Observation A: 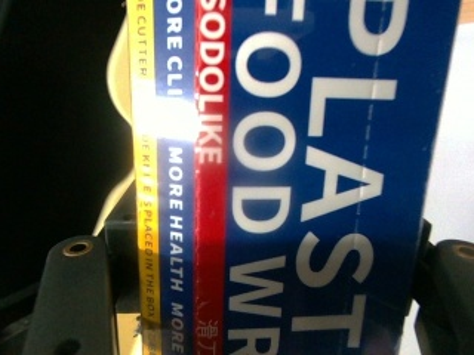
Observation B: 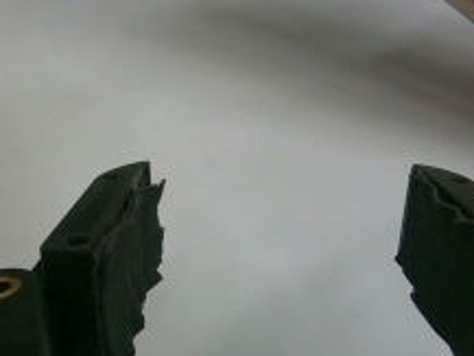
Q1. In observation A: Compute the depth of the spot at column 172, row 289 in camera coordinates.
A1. Along the camera's viewing axis, the spot at column 172, row 289 is 2.7 inches out.

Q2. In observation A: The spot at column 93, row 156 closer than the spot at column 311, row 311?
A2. no

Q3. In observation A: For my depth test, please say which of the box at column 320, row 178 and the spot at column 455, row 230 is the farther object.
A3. Of the box at column 320, row 178 and the spot at column 455, row 230, the more distant from the viewpoint is the spot at column 455, row 230.

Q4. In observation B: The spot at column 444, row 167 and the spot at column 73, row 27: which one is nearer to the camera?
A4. In the depth comparison of the spot at column 444, row 167 and the spot at column 73, row 27, the closer one is the spot at column 444, row 167.

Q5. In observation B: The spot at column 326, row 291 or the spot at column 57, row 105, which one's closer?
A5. For the spot at column 57, row 105 versus the spot at column 326, row 291, closer to the camera is the spot at column 326, row 291.

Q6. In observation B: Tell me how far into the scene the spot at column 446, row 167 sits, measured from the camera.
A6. From the look of it, the spot at column 446, row 167 is 9.4 inches from the camera.

